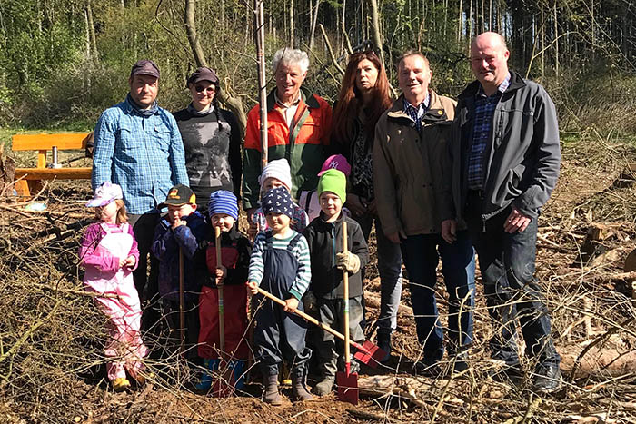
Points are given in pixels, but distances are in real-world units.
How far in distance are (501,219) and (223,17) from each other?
9.28 m

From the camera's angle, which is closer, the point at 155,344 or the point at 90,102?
the point at 155,344

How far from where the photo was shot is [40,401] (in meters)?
3.60

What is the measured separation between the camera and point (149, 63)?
14.8 ft

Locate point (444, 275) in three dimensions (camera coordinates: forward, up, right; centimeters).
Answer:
(422, -40, 80)

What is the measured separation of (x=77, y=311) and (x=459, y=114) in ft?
7.98

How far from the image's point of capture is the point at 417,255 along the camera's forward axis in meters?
4.20

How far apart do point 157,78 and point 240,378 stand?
205 cm

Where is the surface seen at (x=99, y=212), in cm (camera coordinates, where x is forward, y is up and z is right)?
(421, -1, -137)

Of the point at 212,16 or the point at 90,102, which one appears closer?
the point at 212,16

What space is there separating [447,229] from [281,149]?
48.6 inches

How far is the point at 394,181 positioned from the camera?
4.24 metres

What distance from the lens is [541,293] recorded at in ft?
11.1

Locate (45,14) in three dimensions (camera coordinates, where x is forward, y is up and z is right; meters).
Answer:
(34.38, 10.10, -13.94)

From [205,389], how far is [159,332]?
2.56 feet

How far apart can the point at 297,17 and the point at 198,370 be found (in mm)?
35403

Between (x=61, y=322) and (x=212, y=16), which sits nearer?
(x=61, y=322)

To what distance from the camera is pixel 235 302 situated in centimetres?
426

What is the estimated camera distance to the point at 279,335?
3998 mm

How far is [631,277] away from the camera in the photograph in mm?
5414

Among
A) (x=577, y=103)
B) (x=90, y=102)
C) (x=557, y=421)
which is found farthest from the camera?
(x=90, y=102)

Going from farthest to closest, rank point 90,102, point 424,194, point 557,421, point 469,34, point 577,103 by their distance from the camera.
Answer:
point 469,34 > point 90,102 > point 577,103 > point 424,194 > point 557,421

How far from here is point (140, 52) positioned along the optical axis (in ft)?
94.1
